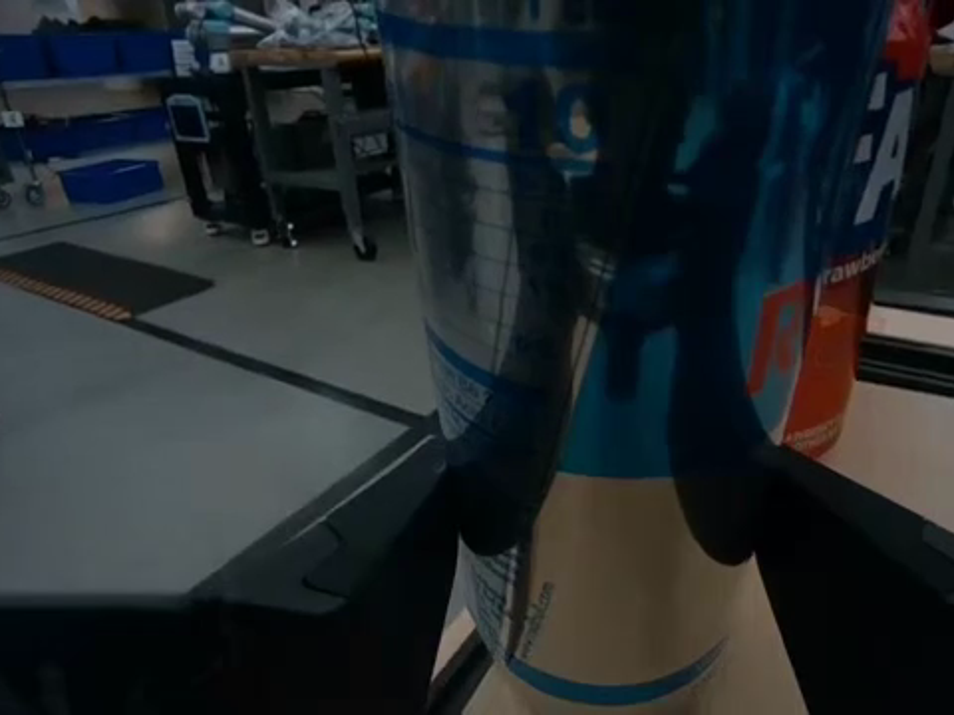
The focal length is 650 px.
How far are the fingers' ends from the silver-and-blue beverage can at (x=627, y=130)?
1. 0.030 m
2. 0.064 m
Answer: 2
